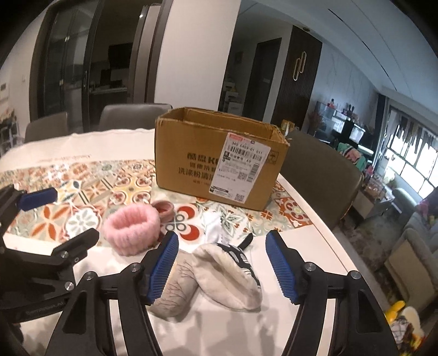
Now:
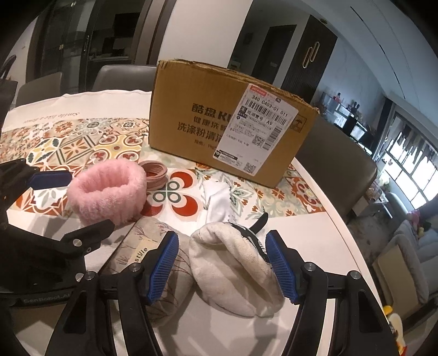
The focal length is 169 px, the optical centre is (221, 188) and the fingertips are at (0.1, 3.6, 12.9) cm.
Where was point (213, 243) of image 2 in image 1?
[206, 257]
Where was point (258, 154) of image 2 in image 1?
[244, 186]
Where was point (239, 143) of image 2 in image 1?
[227, 179]
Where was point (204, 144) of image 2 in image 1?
[200, 183]
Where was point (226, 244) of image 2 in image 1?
[213, 257]
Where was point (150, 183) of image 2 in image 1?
[162, 218]
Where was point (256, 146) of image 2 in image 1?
[241, 180]
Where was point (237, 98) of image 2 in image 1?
[220, 146]
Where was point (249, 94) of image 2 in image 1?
[229, 141]
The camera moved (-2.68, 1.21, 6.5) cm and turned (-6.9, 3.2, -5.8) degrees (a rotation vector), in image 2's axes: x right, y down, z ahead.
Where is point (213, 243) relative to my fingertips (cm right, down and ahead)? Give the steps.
Same point in image 1: (206, 257)
Lens distortion: too large to triangulate
Depth ≈ 11.1 cm
Right of the camera = (x − centre x) × depth ÷ focal length = (213 − 221) × 11.1 ÷ 169 = -0.5 cm
Down from the camera = (y − centre y) × depth ÷ focal length = (243 − 188) × 11.1 ÷ 169 = 3.6 cm
From the fingertips = (right, down, depth) − fingertips = (-0.5, 3.6, 11.1) − (0.1, 3.6, 12.9) = (-0.6, 0.0, -1.8) cm
Between the fingers? yes
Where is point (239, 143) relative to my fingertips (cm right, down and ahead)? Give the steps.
Same point in image 1: (227, 179)
Lens distortion: small
With the camera's turn undone = (227, 179) rotated by (6.9, -3.2, 5.8) degrees = (220, 159)
Shift in x = 220 − 239 = -19 px
Pixels from centre = 220 − 221 = -1 px
Depth = (focal length × move right − pixels from centre × move ahead) ÷ shift = (169 × (-2.68) − (-1) × 6.5) ÷ (-19) = (-452.92 − (-6.5)) ÷ (-19) = -446.42 ÷ (-19) = 23.5 cm
Right of the camera ≈ 2.6 cm
Down from the camera ≈ -6.5 cm
From the fingertips = (right, down, depth) − fingertips = (2.6, -6.5, 23.5) − (0.1, 3.6, 12.9) = (2.5, -10.1, 10.6) cm
Between the fingers? no
